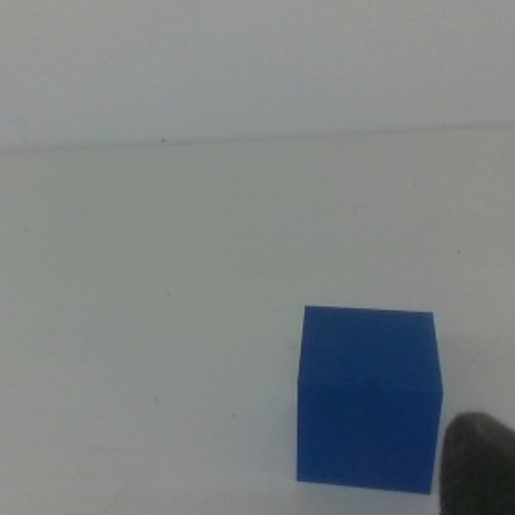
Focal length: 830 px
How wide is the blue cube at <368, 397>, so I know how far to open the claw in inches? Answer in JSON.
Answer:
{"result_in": 2.0}
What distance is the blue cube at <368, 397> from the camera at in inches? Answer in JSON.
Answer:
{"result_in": 11.9}
